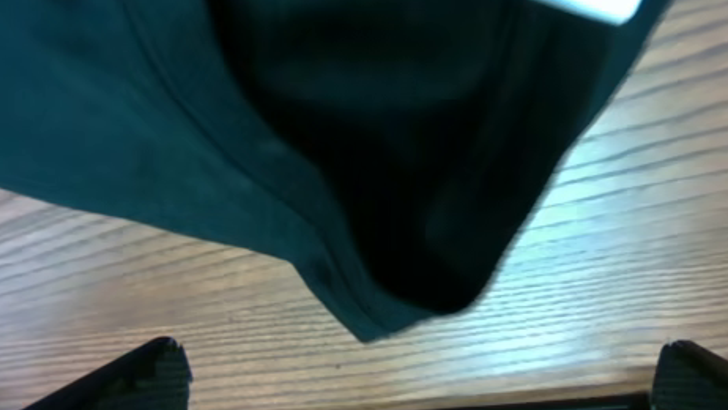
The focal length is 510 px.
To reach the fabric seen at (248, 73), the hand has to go left.
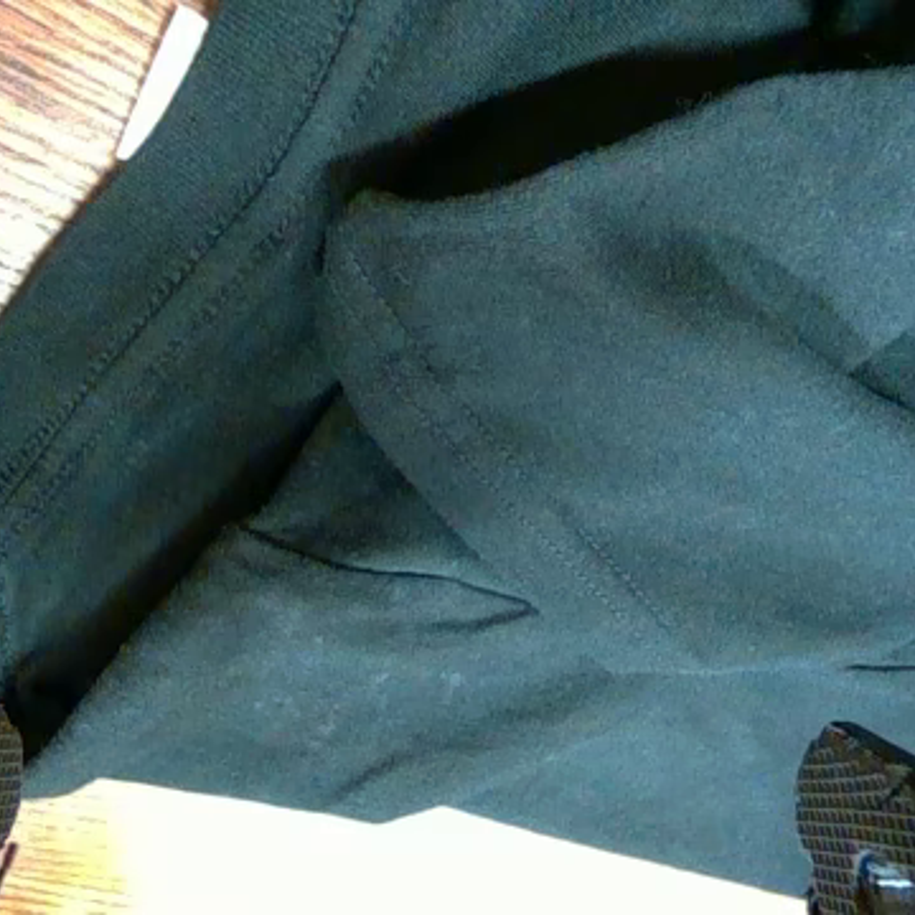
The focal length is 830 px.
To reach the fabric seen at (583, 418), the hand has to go right.
